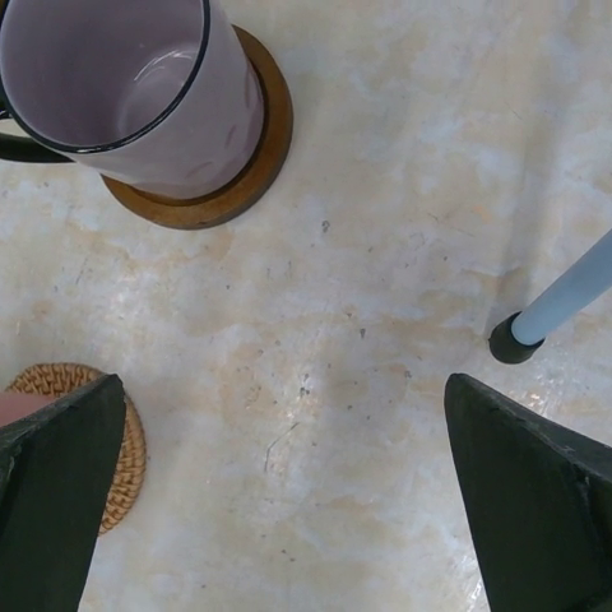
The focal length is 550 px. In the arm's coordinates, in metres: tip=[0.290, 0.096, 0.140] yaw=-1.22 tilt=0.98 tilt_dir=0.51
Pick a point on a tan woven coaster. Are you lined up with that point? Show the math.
Tan woven coaster: at (49, 379)
Spot straight below the gripper: (347, 375)
Error right in the picture ≈ -0.165 m
Error up in the picture ≈ -0.003 m
Picture right, in the arm's axes = (cos(yaw), sin(yaw)) = (cos(-1.22), sin(-1.22)) = (0.344, -0.939)
Picture up, in the arm's axes = (-sin(yaw), cos(yaw)) = (0.939, 0.344)
Move = error right × picture right + error up × picture up = -0.165 × (0.344, -0.939) + (-0.003) × (0.939, 0.344) = (-0.060, 0.154) m
Goal = tip + move = (0.290, 0.096) + (-0.060, 0.154) = (0.230, 0.250) m
Distance to move = √((-0.060)² + 0.154²) = 0.165 m
Lined up (within 0.02 m)? 0.165 ≥ 0.02, so no
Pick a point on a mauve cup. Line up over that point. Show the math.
Mauve cup: at (128, 88)
Spot straight below the gripper: (347, 375)
Error right in the picture ≈ -0.108 m
Error up in the picture ≈ 0.146 m
Picture right, in the arm's axes = (cos(yaw), sin(yaw)) = (cos(-1.22), sin(-1.22)) = (0.344, -0.939)
Picture up, in the arm's axes = (-sin(yaw), cos(yaw)) = (0.939, 0.344)
Move = error right × picture right + error up × picture up = -0.108 × (0.344, -0.939) + 0.146 × (0.939, 0.344) = (0.100, 0.152) m
Goal = tip + move = (0.290, 0.096) + (0.100, 0.152) = (0.390, 0.248) m
Distance to move = √(0.100² + 0.152²) = 0.182 m
Lined up to begin with (within 0.02 m)? 0.182 ≥ 0.02, so no
